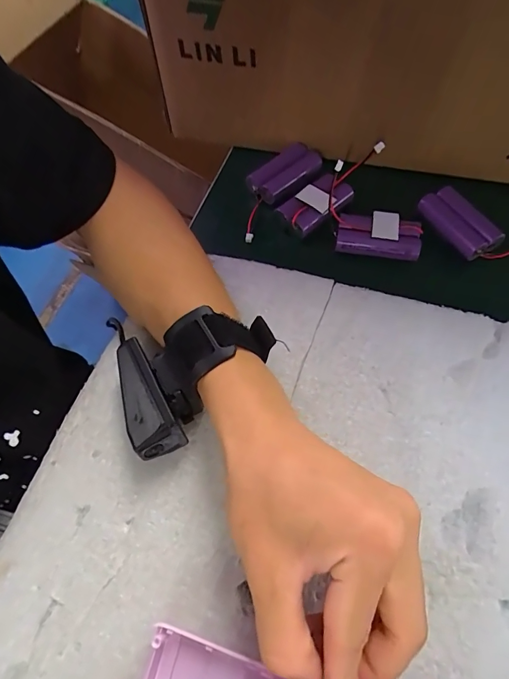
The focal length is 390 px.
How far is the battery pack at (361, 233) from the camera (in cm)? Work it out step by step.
Opposite edges: (336, 232), (421, 243)
True size ~ 6.9 cm
Apparent size = sqrt((421 - 336)**2 + (243 - 232)**2) = 86 px
Depth = focal length * true size / apparent size = 390 * 6.9 / 86 = 31.3 cm
